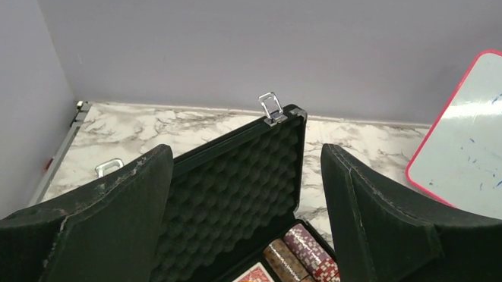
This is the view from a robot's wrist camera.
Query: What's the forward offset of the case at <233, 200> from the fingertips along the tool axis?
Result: I'd say 4 in.
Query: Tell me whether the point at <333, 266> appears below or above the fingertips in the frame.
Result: The point at <333, 266> appears below the fingertips in the frame.
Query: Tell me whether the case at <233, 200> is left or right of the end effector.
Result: For the case at <233, 200>, it's left.
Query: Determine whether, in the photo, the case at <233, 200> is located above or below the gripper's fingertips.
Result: In the photo, the case at <233, 200> is below the gripper's fingertips.
